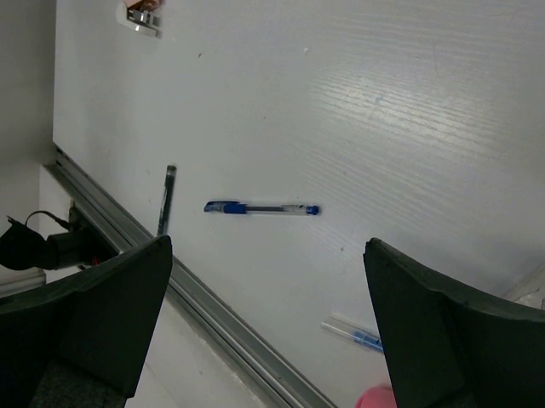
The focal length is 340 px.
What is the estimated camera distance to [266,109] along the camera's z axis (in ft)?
1.023

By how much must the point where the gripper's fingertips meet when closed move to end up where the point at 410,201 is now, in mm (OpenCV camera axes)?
(97, -19, 86)

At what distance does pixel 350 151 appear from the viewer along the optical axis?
0.855ft

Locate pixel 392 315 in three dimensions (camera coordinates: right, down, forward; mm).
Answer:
(38, 39, 113)

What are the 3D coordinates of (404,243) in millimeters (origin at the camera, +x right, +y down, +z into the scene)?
(89, 30, 240)

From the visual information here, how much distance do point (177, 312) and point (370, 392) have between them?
278mm

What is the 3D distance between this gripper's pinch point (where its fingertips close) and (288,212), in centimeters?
15.8

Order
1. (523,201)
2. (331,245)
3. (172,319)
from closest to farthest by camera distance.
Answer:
(523,201) → (331,245) → (172,319)

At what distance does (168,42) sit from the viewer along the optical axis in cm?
40.2

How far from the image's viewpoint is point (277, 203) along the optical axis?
31.5cm

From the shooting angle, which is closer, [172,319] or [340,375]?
[340,375]

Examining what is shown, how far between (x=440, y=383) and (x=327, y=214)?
20.4 cm

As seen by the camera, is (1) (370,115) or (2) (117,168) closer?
(1) (370,115)

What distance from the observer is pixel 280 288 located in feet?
1.060

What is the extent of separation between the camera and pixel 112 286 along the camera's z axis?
9.8 centimetres

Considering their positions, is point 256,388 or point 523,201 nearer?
point 523,201

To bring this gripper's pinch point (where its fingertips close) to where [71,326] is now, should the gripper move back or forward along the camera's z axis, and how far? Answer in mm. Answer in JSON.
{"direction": "back", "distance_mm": 70}

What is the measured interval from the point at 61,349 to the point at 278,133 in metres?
0.253

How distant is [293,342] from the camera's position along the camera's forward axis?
0.319m

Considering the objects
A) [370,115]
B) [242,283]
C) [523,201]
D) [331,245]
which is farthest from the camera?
[242,283]

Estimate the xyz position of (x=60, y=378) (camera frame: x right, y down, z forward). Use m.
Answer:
(-0.050, 0.041, 0.076)

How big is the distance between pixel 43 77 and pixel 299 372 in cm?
75.0

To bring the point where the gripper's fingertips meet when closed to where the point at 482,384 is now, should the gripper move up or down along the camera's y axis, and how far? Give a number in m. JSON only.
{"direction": "down", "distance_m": 0.017}

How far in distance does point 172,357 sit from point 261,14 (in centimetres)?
44.0

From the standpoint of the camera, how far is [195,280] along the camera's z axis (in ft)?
1.368

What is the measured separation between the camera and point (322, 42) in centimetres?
26.6

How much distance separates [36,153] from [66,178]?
110 millimetres
